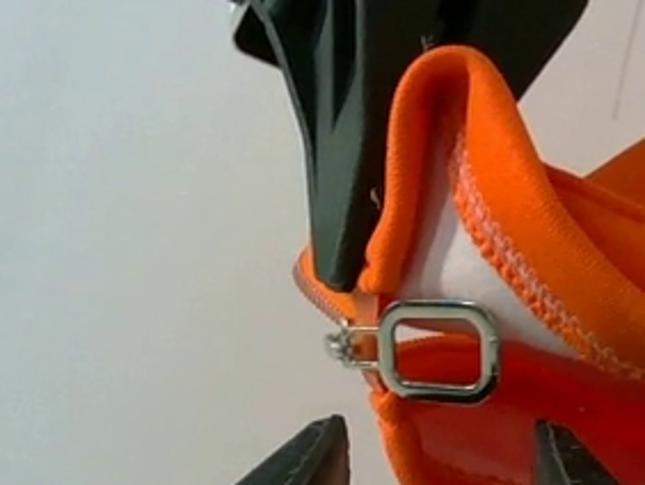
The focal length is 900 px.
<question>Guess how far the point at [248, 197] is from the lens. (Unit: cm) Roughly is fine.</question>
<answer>72 cm.</answer>
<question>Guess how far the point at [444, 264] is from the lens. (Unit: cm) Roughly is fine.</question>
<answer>15 cm.</answer>
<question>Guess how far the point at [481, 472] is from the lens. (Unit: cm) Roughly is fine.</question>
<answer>15 cm.</answer>
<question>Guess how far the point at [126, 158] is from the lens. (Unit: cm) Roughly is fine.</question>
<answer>73 cm.</answer>
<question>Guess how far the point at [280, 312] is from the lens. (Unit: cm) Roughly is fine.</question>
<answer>71 cm.</answer>
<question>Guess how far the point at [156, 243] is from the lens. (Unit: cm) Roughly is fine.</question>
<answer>72 cm.</answer>
